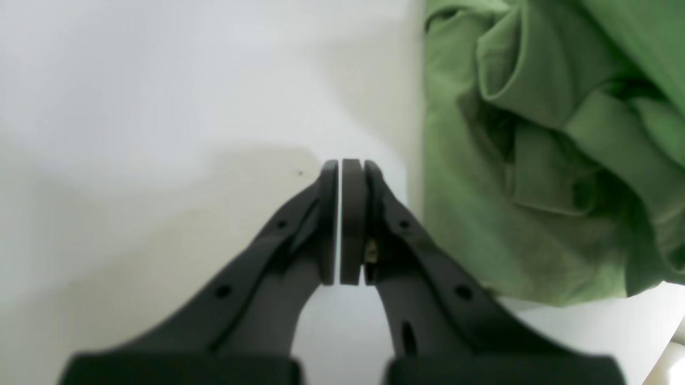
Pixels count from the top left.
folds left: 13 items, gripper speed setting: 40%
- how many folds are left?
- 13 items
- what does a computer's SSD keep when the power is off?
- Its stored files and data
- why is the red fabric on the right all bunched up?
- The fabric on the right is green, not red.
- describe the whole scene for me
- A green piece of fabric lies crumpled on a plain pale surface, on the right side of the view. A black gripper reaches in from the bottom, with its two fingers close together near the middle. The rest of the surface looks empty, with some soft shadows on it.
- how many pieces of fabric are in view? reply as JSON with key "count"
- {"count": 1}
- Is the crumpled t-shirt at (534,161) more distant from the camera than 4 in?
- yes
